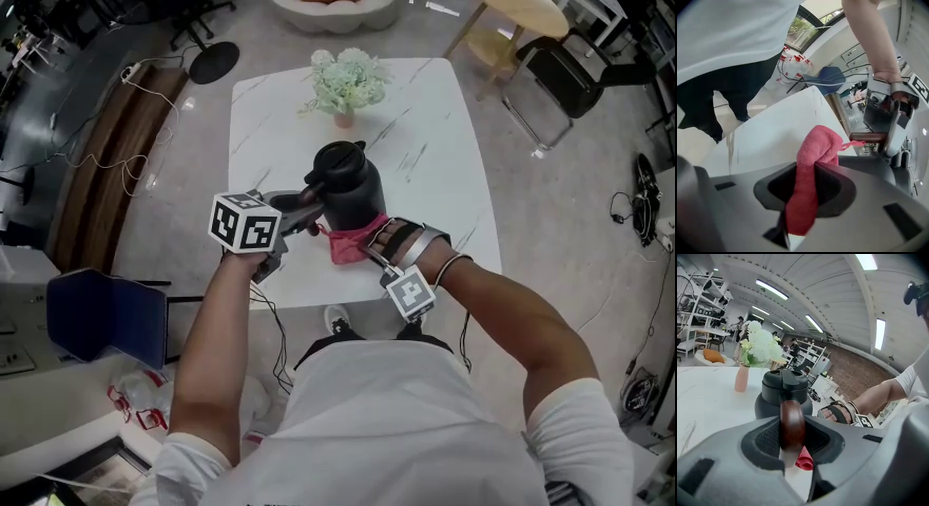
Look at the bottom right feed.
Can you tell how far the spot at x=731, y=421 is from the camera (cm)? ~15.3 cm
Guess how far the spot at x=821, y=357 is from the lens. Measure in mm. ~3844 mm
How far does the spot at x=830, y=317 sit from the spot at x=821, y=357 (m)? ~1.926 m
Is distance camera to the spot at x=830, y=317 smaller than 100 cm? no
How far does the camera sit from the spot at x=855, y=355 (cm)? ~325.4 cm
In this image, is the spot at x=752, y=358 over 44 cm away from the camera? no
